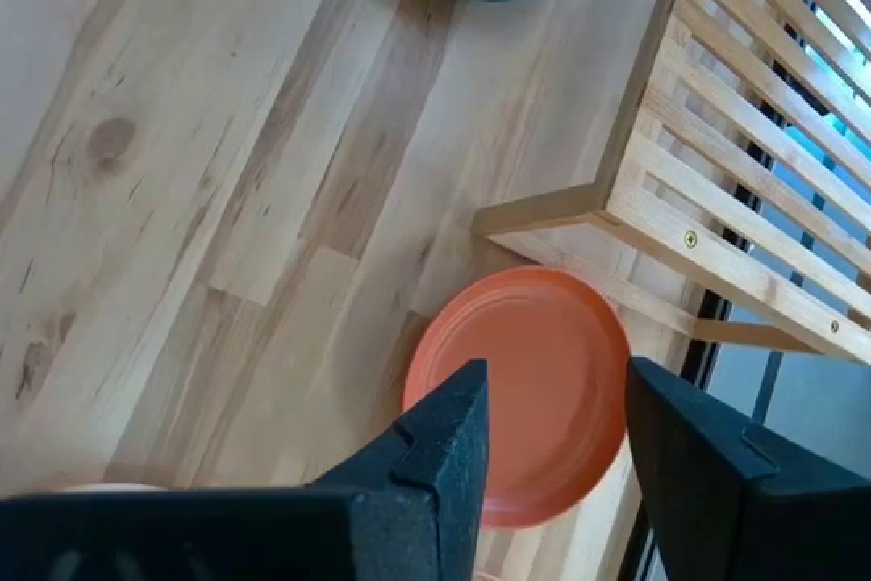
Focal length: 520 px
(1) Robot, is the terracotta red plate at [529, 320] under 40 cm from your finger tips? Write 1 for yes and 0 for no.
Solution: 1
